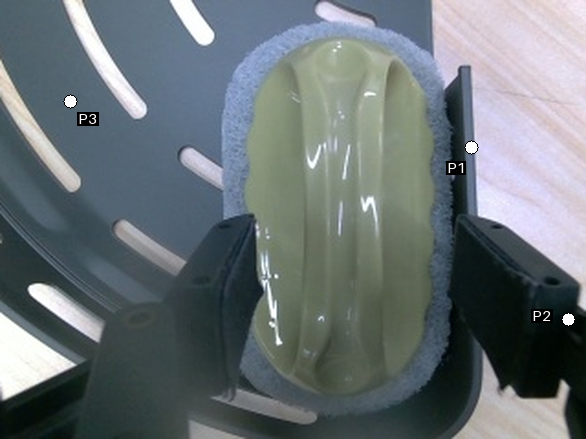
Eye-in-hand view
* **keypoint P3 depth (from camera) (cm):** 17
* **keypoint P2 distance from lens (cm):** 7
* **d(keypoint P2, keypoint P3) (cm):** 19
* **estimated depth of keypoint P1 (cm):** 12
